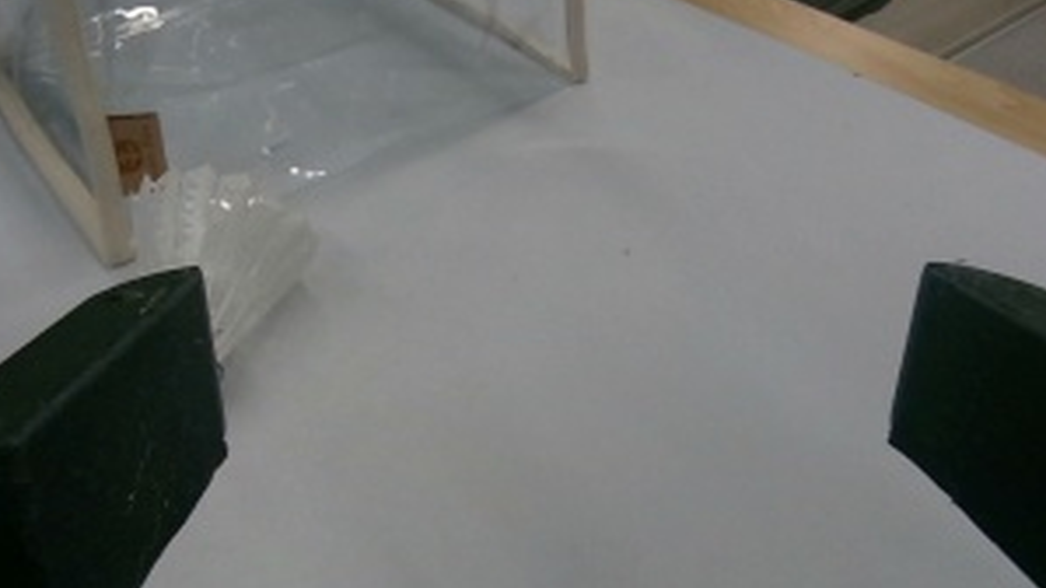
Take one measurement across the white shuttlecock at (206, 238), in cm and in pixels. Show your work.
Actual span ≈ 5.7 cm
Edge pixels: (145, 183), (274, 301)
Span in the image = sqrt((274 - 145)^2 + (301 - 183)^2) = 175 px
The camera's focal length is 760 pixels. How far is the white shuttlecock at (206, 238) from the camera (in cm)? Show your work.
Depth = focal length * actual span / span in the image = 760 * 5.7 / 175 = 24.8 cm
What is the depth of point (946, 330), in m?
0.085
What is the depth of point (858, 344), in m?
0.274
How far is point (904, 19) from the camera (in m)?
1.983
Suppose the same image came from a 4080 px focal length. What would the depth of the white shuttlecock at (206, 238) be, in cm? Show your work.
Depth = focal length * actual span / span in the image = 4080 * 5.7 / 175 = 132.9 cm
